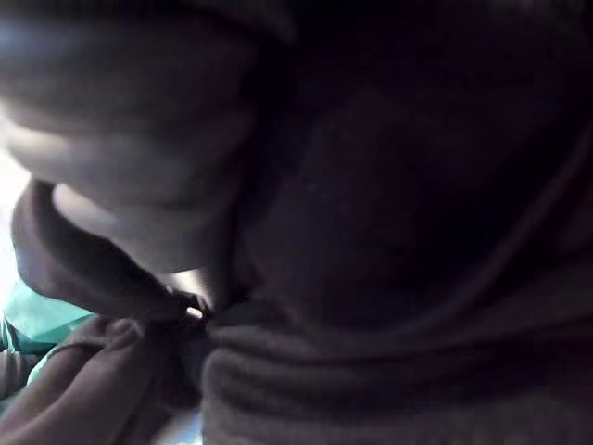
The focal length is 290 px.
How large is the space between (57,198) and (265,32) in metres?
0.06

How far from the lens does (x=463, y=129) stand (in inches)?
2.72

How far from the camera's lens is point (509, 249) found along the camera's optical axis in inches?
2.73

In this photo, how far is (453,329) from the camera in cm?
7.3

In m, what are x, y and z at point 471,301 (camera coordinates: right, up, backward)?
(0.046, -0.016, -0.071)

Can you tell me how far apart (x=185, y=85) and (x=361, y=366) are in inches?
3.20

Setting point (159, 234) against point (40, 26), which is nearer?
point (40, 26)

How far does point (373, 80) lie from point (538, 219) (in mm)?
50

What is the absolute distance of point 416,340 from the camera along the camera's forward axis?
0.07m

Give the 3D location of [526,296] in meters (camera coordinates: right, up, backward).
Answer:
(0.058, -0.014, -0.070)

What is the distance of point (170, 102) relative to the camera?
63mm

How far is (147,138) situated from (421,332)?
0.254ft

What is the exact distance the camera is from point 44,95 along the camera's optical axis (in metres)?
0.06

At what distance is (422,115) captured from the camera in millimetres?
69

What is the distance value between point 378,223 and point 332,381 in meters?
0.04

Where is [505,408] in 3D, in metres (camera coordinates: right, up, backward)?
(0.050, -0.038, -0.065)

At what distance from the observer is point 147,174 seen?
0.06 meters

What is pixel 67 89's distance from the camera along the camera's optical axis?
0.06 metres
